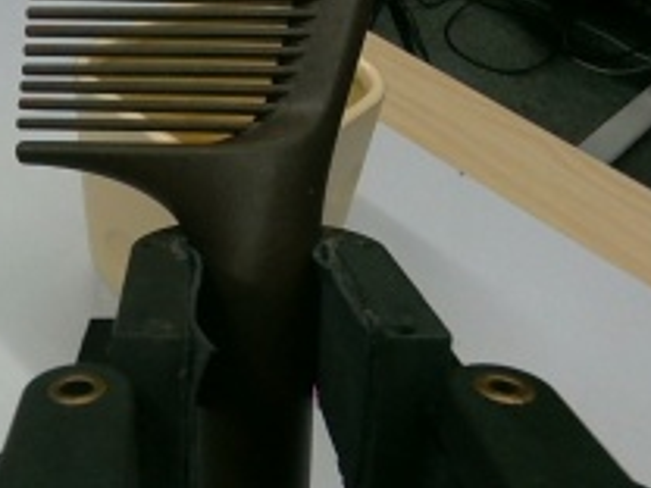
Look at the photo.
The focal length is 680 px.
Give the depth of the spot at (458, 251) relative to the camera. 335 mm
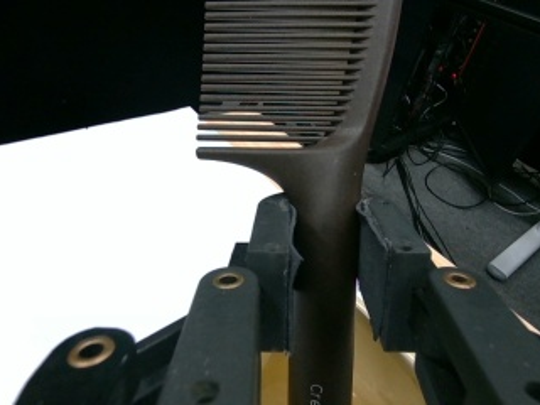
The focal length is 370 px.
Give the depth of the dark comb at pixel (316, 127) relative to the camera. 86 mm
